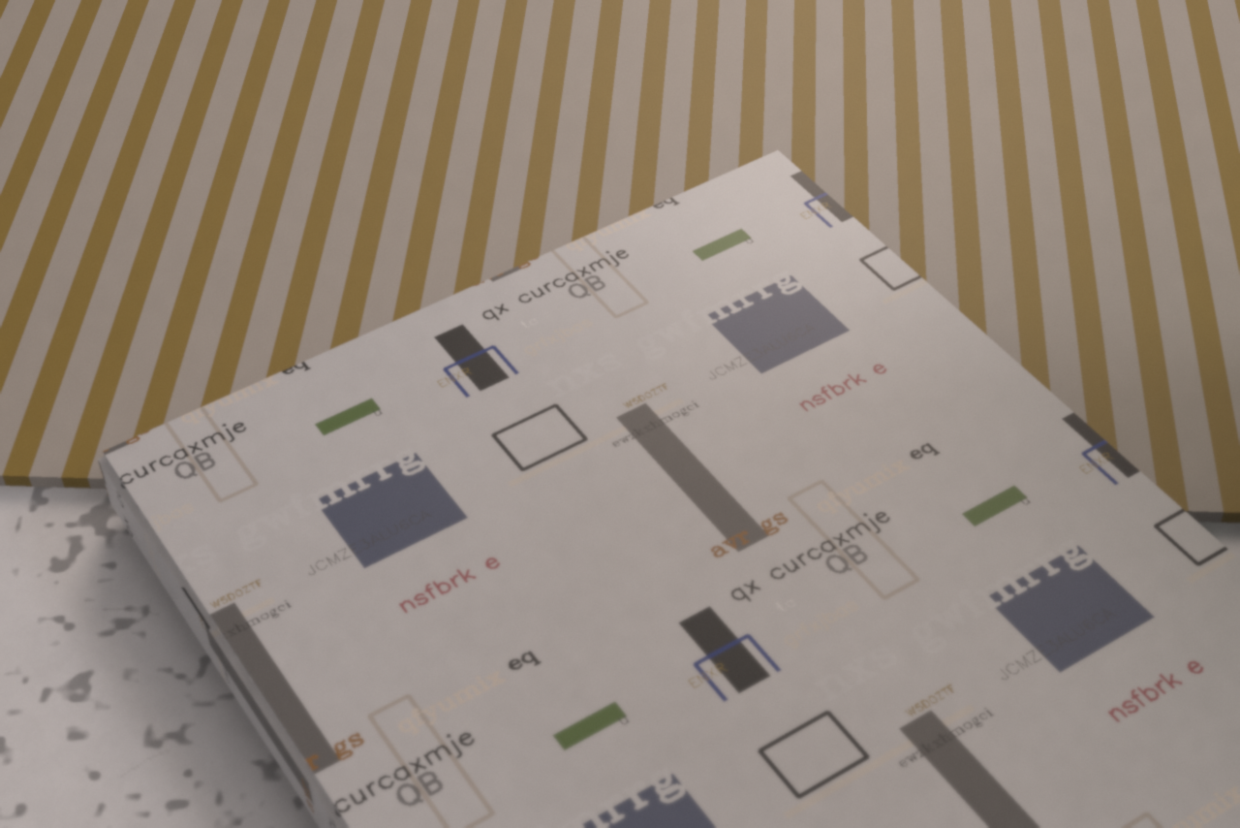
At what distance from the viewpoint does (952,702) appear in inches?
10.49

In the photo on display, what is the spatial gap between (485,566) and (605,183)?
9.4 centimetres

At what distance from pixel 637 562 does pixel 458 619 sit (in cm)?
2.5

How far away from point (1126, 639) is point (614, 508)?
70mm

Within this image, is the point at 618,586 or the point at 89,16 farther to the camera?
the point at 89,16

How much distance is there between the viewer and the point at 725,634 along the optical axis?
27.5cm

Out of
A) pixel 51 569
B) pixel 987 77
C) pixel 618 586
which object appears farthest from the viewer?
pixel 987 77

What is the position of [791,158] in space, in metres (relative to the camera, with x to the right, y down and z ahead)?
(0.029, -0.043, 0.358)

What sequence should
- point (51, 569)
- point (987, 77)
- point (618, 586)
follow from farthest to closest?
point (987, 77)
point (51, 569)
point (618, 586)

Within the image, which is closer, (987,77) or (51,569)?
(51,569)

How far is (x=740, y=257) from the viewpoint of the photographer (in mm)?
325

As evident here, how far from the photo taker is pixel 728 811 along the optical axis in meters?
0.256

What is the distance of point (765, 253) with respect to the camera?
0.326 m

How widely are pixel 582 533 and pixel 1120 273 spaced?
0.342 feet

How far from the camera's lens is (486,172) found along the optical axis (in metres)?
0.358

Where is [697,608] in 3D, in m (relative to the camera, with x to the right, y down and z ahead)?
(0.010, 0.025, 0.278)

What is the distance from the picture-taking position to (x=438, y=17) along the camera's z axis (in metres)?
0.390

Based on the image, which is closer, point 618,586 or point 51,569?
point 618,586

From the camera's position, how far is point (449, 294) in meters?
0.338

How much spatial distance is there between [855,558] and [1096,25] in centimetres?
14.3

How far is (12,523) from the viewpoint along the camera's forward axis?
0.310 meters

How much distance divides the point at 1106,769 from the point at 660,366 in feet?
0.291

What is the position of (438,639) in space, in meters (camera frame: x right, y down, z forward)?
(-0.023, 0.029, 0.276)
